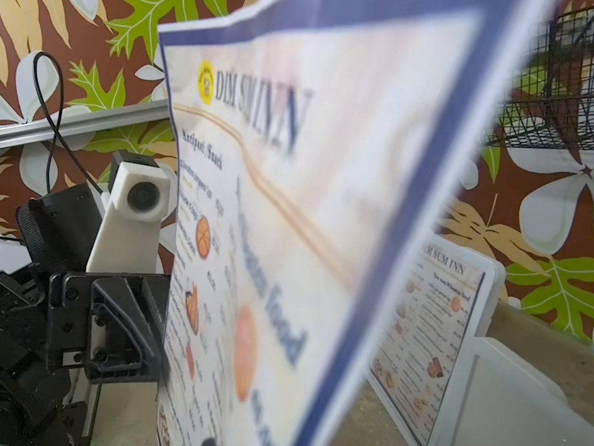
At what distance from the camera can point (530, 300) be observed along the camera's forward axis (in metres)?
0.71

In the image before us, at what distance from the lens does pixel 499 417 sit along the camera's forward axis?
0.794ft

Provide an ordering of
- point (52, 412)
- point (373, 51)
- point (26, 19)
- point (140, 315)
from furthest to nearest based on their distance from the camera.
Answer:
point (26, 19) → point (52, 412) → point (140, 315) → point (373, 51)

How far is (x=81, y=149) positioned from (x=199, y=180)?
0.61 metres

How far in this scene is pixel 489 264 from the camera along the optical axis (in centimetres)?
36.6

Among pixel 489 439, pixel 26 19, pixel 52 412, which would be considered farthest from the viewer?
pixel 26 19

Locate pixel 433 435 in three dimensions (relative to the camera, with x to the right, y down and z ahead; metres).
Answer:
(0.137, 0.209, 0.401)

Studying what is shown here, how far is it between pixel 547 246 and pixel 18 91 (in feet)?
2.96

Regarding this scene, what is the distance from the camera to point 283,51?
6.8cm

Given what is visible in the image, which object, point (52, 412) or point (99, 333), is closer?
point (99, 333)

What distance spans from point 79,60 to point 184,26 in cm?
59.2

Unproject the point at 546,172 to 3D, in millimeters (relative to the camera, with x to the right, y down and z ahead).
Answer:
(366, -67, 650)

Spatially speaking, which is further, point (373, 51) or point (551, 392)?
point (551, 392)

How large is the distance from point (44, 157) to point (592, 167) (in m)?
0.84

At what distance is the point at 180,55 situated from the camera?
0.428ft

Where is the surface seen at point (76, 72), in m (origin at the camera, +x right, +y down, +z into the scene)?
(-0.383, -0.246, 0.574)

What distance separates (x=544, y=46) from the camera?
0.58 metres

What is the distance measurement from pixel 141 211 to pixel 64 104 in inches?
19.60

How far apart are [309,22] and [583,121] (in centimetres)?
65.1

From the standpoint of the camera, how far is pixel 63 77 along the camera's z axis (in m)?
0.56

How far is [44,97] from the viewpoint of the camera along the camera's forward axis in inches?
22.00

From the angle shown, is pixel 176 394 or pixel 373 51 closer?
pixel 373 51

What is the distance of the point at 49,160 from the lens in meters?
0.57
